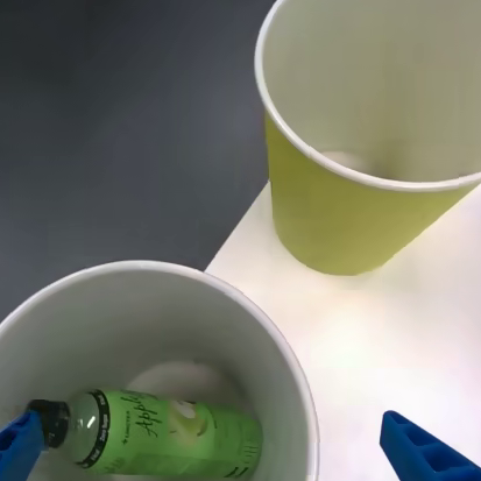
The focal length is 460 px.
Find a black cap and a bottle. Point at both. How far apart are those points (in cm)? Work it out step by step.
Black cap: at (54, 418), depth ~ 30.4 cm
Bottle: at (120, 431), depth ~ 32.3 cm
Difference across the image ~ 4.3 cm
Depth difference = 32.3 - 30.4 = 1.9 cm
Straight-line distance = sqrt(difference across the image**2 + depth difference**2) = sqrt(4.3**2 + 1.9**2) = 4.7 cm
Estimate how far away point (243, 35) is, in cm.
161.2
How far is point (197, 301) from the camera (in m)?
0.306
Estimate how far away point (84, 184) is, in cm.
145.2
